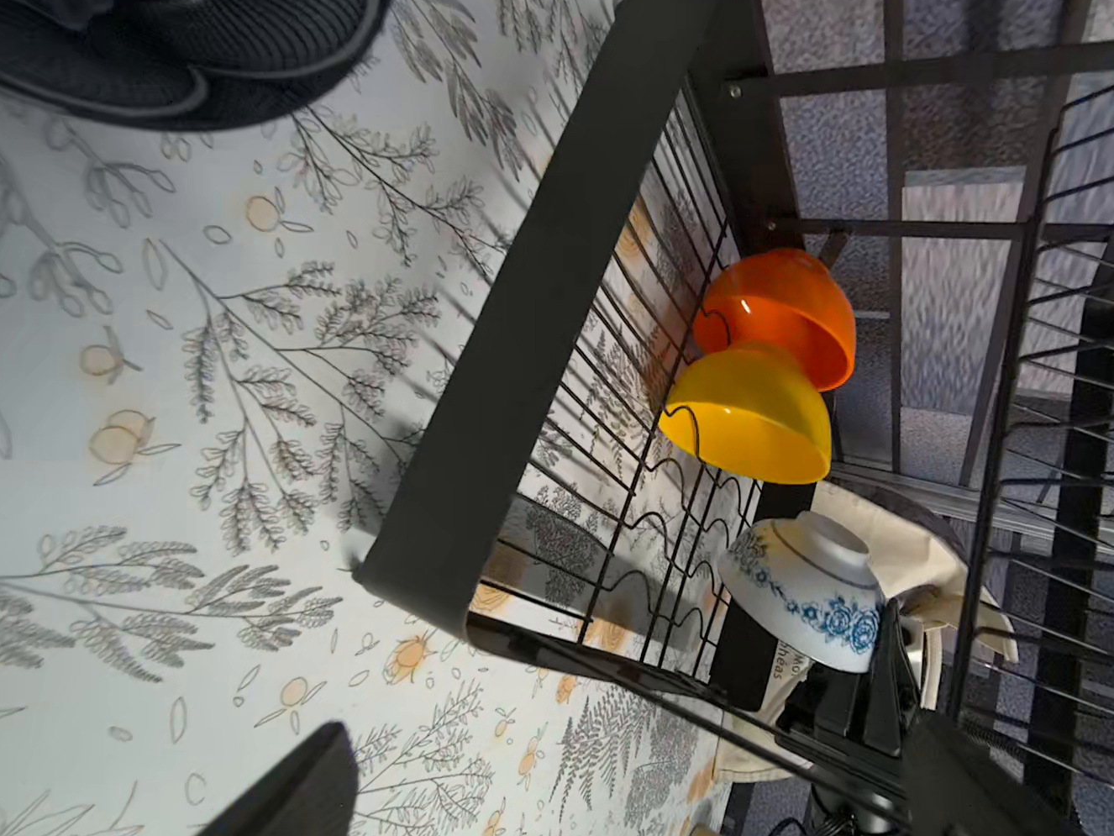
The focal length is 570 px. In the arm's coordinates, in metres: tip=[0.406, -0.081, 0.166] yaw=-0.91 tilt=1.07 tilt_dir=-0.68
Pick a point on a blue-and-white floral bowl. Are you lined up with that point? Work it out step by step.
Blue-and-white floral bowl: pixel (793, 568)
Spot straight below the gripper: (194, 544)
Gap right in the image ≈ 0.244 m
Gap up in the image ≈ -0.092 m
Image right, in the arm's axes = (cos(yaw), sin(yaw)) = (cos(-0.91), sin(-0.91)) = (0.614, -0.790)
Image up, in the arm's axes = (-sin(yaw), cos(yaw)) = (0.790, 0.614)
Move = gap right * image right + gap up * image up = 0.244 * (0.614, -0.790) + (-0.092) * (0.790, 0.614) = (0.077, -0.249) m
Goal = tip + move = (0.406, -0.081) + (0.077, -0.249) = (0.483, -0.330) m
Length of the move = sqrt(0.077^2 + (-0.249)^2) = 0.261 m
Lined up (within 0.02 m)? 0.261 >= 0.02, so no
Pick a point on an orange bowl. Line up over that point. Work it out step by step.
Orange bowl: pixel (776, 298)
Spot straight below the gripper: (194, 544)
Gap right in the image ≈ 0.271 m
Gap up in the image ≈ 0.052 m
Image right, in the arm's axes = (cos(yaw), sin(yaw)) = (cos(-0.91), sin(-0.91)) = (0.614, -0.790)
Image up, in the arm's axes = (-sin(yaw), cos(yaw)) = (0.790, 0.614)
Move = gap right * image right + gap up * image up = 0.271 * (0.614, -0.790) + 0.052 * (0.790, 0.614) = (0.207, -0.182) m
Goal = tip + move = (0.406, -0.081) + (0.207, -0.182) = (0.613, -0.263) m
Length of the move = sqrt(0.207^2 + (-0.182)^2) = 0.276 m
Lined up before the move (within 0.02 m)? 0.276 >= 0.02, so no
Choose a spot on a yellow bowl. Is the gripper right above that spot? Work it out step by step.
Yellow bowl: pixel (743, 400)
Spot straight below the gripper: (194, 544)
Gap right in the image ≈ 0.230 m
Gap up in the image ≈ 0.002 m
Image right, in the arm's axes = (cos(yaw), sin(yaw)) = (cos(-0.91), sin(-0.91)) = (0.614, -0.790)
Image up, in the arm's axes = (-sin(yaw), cos(yaw)) = (0.790, 0.614)
Move = gap right * image right + gap up * image up = 0.230 * (0.614, -0.790) + 0.002 * (0.790, 0.614) = (0.143, -0.180) m
Goal = tip + move = (0.406, -0.081) + (0.143, -0.180) = (0.549, -0.261) m
Length of the move = sqrt(0.143^2 + (-0.180)^2) = 0.230 m
Lined up (within 0.02 m)? 0.230 >= 0.02, so no
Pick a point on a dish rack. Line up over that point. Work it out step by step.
Dish rack: pixel (552, 537)
Spot straight below the gripper: (194, 544)
Gap right in the image ≈ 0.161 m
Gap up in the image ≈ -0.065 m
Image right, in the arm's axes = (cos(yaw), sin(yaw)) = (cos(-0.91), sin(-0.91)) = (0.614, -0.790)
Image up, in the arm's axes = (-sin(yaw), cos(yaw)) = (0.790, 0.614)
Move = gap right * image right + gap up * image up = 0.161 * (0.614, -0.790) + (-0.065) * (0.790, 0.614) = (0.048, -0.167) m
Goal = tip + move = (0.406, -0.081) + (0.048, -0.167) = (0.454, -0.248) m
Length of the move = sqrt(0.048^2 + (-0.167)^2) = 0.174 m
Lined up before the move (within 0.02 m)? 0.174 >= 0.02, so no
